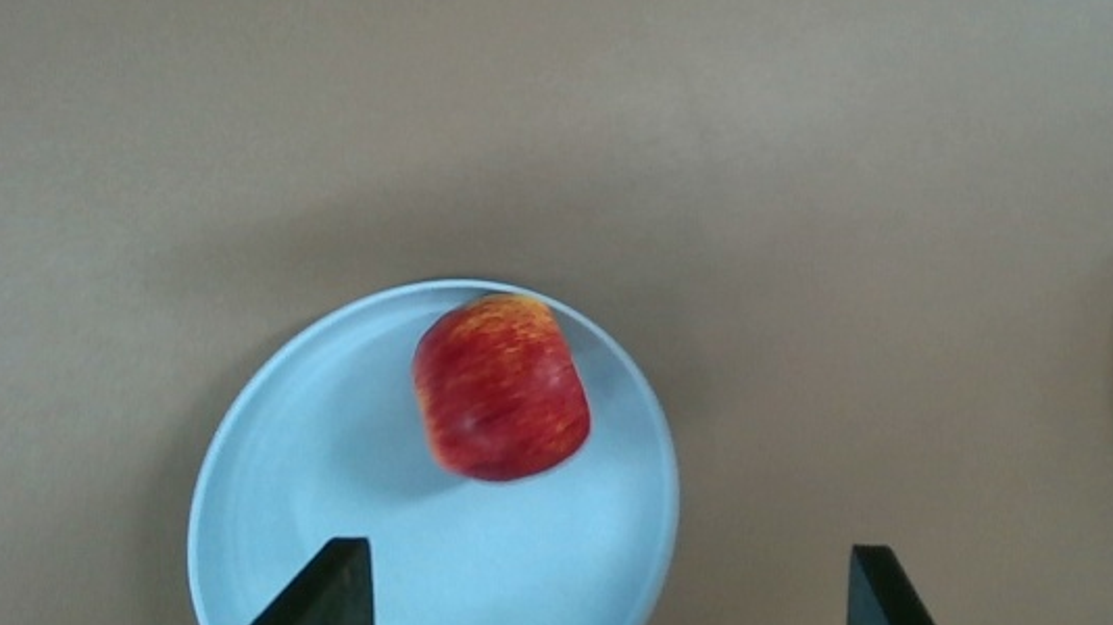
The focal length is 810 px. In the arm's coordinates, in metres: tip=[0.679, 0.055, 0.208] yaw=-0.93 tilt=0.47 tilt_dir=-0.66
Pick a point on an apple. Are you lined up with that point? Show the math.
Apple: at (505, 413)
Spot straight below the gripper: (458, 468)
Gap right in the picture ≈ 0.014 m
Gap up in the picture ≈ 0.021 m
Picture right, in the arm's axes = (cos(yaw), sin(yaw)) = (cos(-0.93), sin(-0.93)) = (0.598, -0.802)
Picture up, in the arm's axes = (-sin(yaw), cos(yaw)) = (0.802, 0.598)
Move = gap right × picture right + gap up × picture up = 0.014 × (0.598, -0.802) + 0.021 × (0.802, 0.598) = (0.025, 0.001) m
New position = tip + move = (0.679, 0.055) + (0.025, 0.001) = (0.704, 0.056) m
Distance to move = √(0.025² + 0.001²) = 0.025 m
Lined up (within 0.02 m)? 0.025 ≥ 0.02, so no
